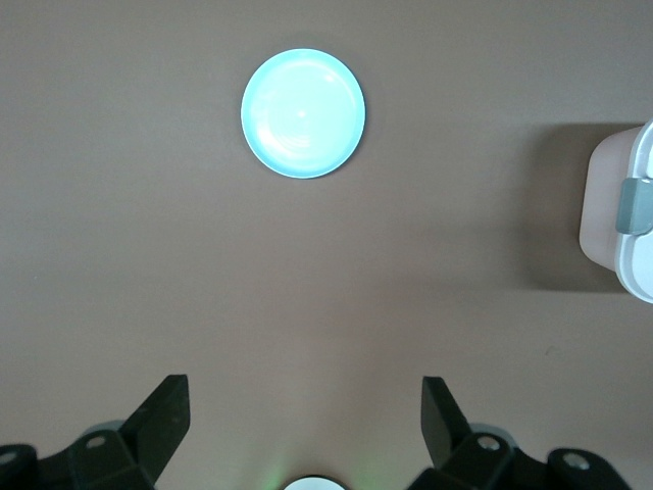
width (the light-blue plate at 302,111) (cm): 18
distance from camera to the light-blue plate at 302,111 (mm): 595
